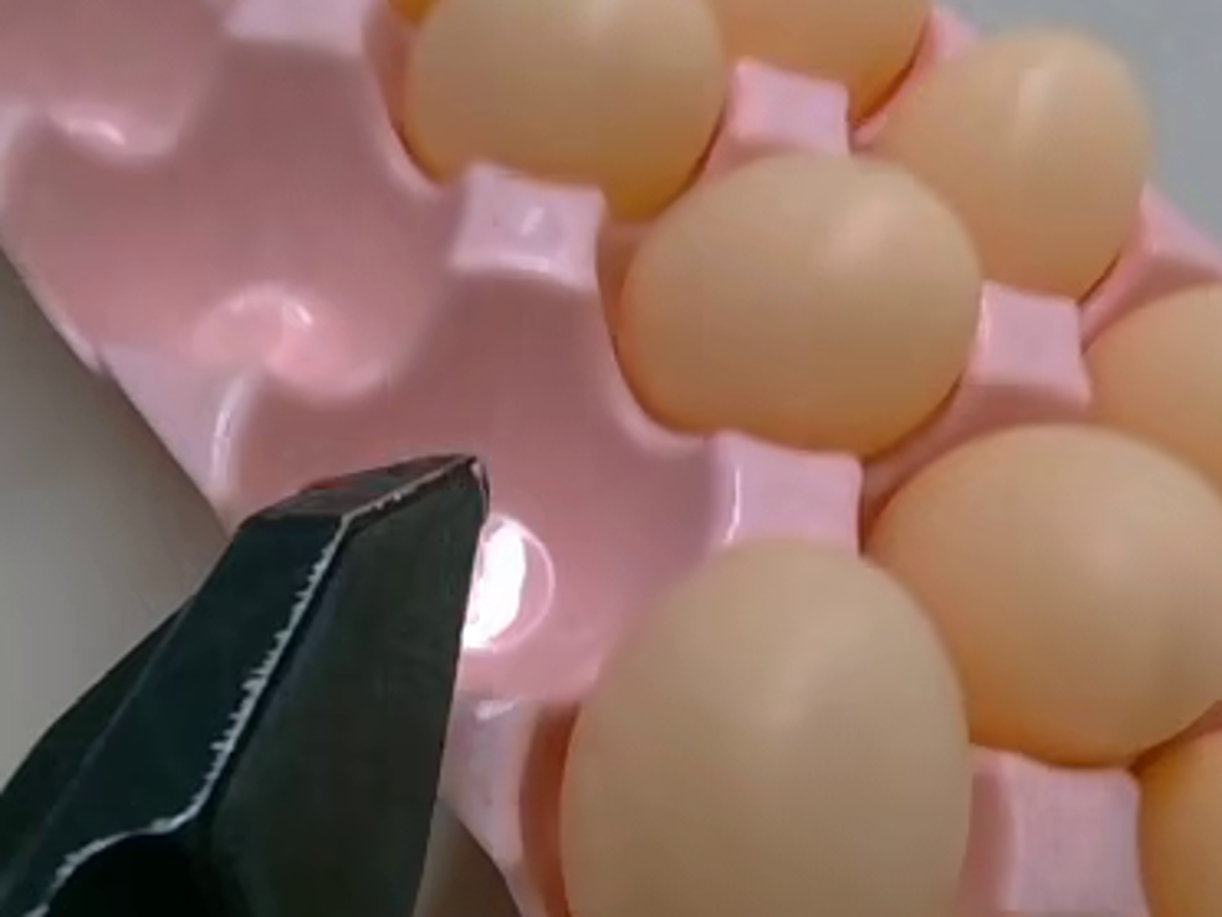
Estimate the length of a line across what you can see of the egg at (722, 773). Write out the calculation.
Physical size ≈ 3.7 cm
Edge pixels: (570, 749), (969, 812)
Apparent size = √((969 − 570)² + (812 − 749)²) = 404 px
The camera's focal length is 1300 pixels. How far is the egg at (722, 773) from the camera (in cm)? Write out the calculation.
Distance from the camera = focal length × physical size ÷ apparent size = 1300 × 3.7 ÷ 404 = 11.9 cm
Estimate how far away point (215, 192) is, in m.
0.163
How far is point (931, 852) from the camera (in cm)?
11.5
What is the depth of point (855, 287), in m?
0.148
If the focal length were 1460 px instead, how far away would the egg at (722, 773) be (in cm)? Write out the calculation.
Distance from the camera = focal length × physical size ÷ apparent size = 1460 × 3.7 ÷ 404 = 13.4 cm
